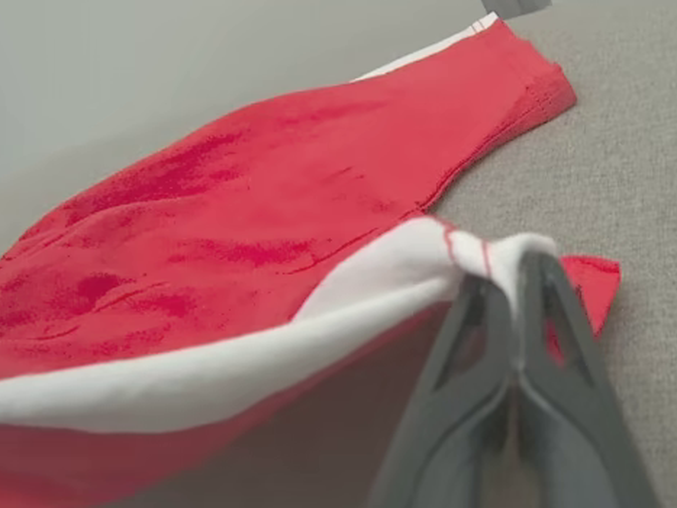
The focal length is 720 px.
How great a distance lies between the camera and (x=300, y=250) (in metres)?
0.311

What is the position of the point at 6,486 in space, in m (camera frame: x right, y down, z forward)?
(-0.084, 0.060, 0.211)

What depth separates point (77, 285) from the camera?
349mm

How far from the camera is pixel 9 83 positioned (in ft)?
3.564

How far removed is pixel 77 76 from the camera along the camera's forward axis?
3.366ft

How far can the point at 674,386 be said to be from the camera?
190mm

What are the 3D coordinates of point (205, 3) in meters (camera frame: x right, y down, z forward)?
(-0.151, -0.289, 0.865)

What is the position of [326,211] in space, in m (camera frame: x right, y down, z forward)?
(-0.005, -0.019, 0.326)

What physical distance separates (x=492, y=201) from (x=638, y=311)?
90 millimetres

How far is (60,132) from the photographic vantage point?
1.120 m

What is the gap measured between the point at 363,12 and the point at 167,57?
27.8 cm

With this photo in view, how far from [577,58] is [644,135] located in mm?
91

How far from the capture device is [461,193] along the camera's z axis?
0.301 meters

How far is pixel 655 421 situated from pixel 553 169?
12.7 centimetres

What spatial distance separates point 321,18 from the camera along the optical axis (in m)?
0.821

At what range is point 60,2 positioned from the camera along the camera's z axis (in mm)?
944
